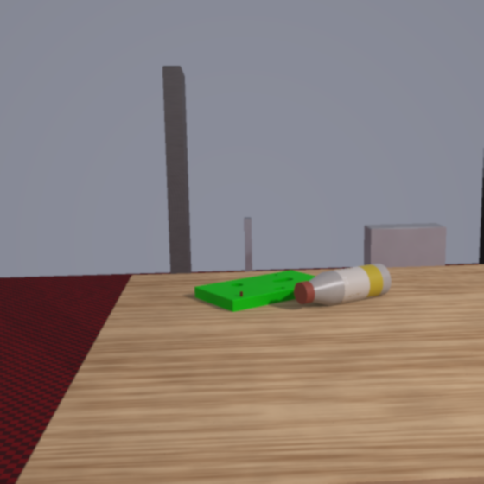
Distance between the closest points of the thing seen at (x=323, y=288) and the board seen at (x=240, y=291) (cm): 3 cm
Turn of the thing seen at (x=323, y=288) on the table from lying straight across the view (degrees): 31°
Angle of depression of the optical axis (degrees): 10°
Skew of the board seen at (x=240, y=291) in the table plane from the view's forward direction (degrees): 56°
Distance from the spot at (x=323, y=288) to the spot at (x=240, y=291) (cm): 11 cm
